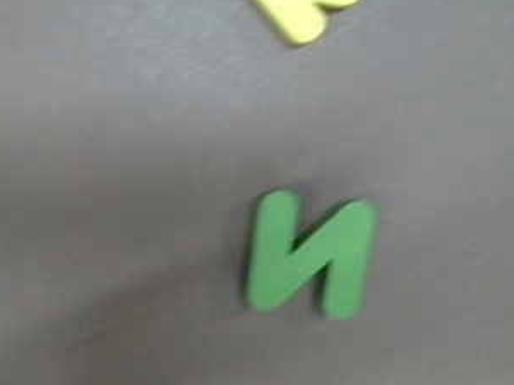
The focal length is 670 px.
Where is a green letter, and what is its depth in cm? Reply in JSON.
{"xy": [333, 248], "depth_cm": 17.2}
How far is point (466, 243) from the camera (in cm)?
18.1
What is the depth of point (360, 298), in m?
0.182
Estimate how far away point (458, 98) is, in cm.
17.4
